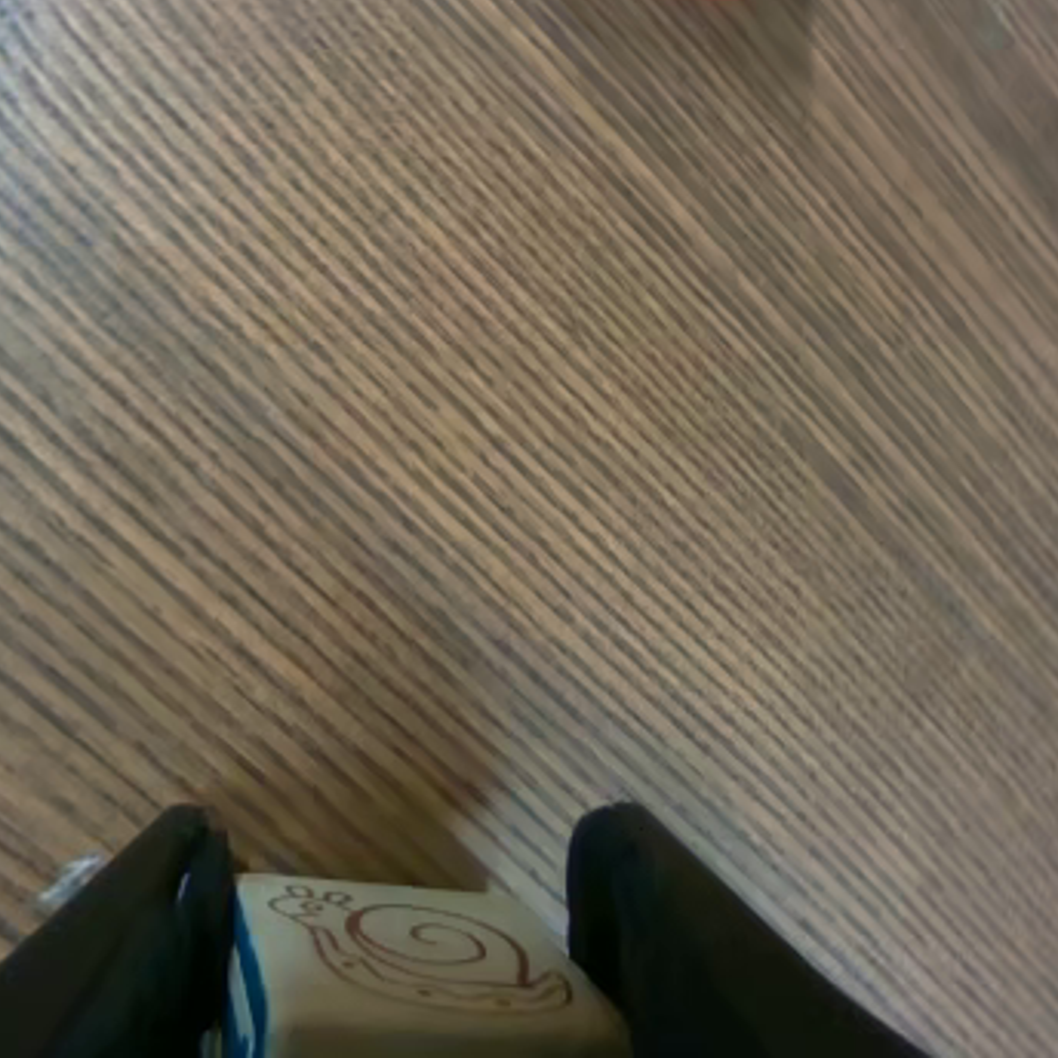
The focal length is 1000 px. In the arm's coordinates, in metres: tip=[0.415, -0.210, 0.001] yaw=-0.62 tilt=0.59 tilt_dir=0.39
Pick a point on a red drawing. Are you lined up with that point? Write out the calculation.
Red drawing: pixel (422, 954)
Where the gripper would land: (369, 827)
Offset right in the image ≈ -0.001 m
Offset up in the image ≈ -0.006 m
Image right, in the arm's axes = (cos(yaw), sin(yaw)) = (cos(-0.62), sin(-0.62)) = (0.814, -0.581)
Image up, in the arm's axes = (-sin(yaw), cos(yaw)) = (0.581, 0.814)
Move = offset right * image right + offset up * image up = -0.001 * (0.814, -0.581) + (-0.006) * (0.581, 0.814) = (-0.004, -0.004) m
New position = tip + move = (0.415, -0.210) + (-0.004, -0.004) = (0.411, -0.214) m
Length of the move = sqrt((-0.004)^2 + (-0.004)^2) = 0.006 m
Lined up (within 0.02 m)? 0.006 < 0.02, so yes
